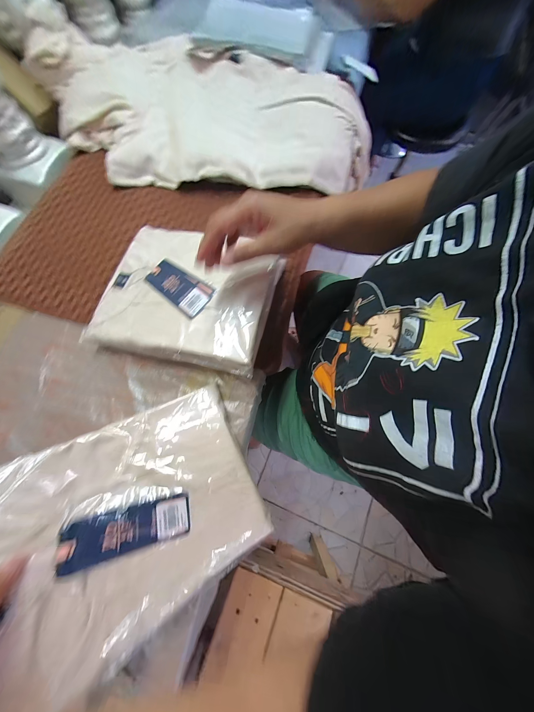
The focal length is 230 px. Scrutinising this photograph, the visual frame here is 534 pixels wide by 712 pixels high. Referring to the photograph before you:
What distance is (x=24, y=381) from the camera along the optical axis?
1.120 ft

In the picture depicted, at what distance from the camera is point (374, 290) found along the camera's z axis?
22.3cm

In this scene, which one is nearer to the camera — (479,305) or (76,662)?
(479,305)

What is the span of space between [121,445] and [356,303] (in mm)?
316

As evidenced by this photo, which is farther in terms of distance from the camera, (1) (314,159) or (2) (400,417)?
(1) (314,159)

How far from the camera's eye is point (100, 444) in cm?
26.6

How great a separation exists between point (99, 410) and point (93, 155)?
537 mm

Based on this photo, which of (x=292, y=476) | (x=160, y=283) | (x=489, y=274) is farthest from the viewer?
(x=292, y=476)

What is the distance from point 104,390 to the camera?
0.340 metres

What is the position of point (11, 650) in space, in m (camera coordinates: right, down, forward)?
(-0.201, 0.232, 0.180)

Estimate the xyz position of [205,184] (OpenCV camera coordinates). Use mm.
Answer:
(-121, -334, 445)

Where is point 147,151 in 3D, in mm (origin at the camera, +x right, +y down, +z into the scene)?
(-237, -405, 450)

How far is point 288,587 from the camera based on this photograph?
17.40 inches

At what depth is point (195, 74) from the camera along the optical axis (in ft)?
1.555

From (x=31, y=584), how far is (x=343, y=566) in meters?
0.928

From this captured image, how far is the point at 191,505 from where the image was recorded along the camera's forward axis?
269 mm

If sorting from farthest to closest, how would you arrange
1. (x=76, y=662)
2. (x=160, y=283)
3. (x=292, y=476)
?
(x=292, y=476)
(x=160, y=283)
(x=76, y=662)

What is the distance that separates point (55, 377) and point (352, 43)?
4.110 ft

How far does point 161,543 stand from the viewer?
251mm

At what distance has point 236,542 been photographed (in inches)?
10.45

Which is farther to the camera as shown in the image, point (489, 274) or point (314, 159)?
point (314, 159)

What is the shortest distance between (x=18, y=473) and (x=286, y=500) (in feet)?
2.824

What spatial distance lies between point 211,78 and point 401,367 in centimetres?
70.1
